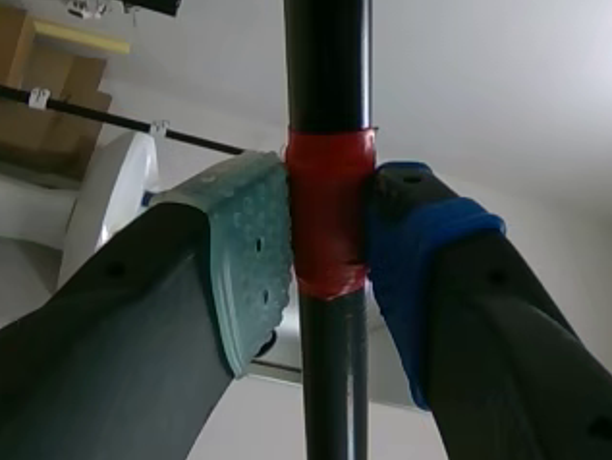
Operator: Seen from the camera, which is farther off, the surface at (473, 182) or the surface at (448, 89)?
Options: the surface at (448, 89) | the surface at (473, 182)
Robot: the surface at (473, 182)
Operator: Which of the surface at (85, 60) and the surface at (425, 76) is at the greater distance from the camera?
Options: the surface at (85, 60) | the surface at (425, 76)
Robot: the surface at (85, 60)
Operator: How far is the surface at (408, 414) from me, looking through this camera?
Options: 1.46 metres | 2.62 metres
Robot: 2.62 metres
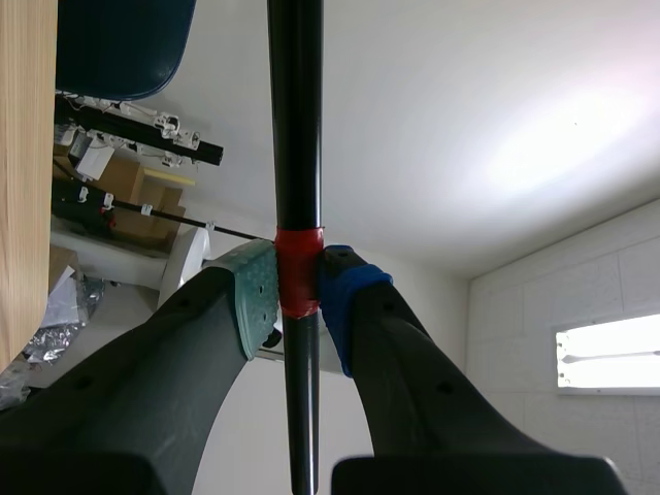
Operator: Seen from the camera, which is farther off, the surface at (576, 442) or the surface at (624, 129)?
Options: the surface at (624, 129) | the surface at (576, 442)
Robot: the surface at (576, 442)
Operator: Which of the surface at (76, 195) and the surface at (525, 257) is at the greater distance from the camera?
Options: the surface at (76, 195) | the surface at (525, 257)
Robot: the surface at (525, 257)
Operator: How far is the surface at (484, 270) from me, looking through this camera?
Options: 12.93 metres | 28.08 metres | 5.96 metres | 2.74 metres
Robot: 2.74 metres
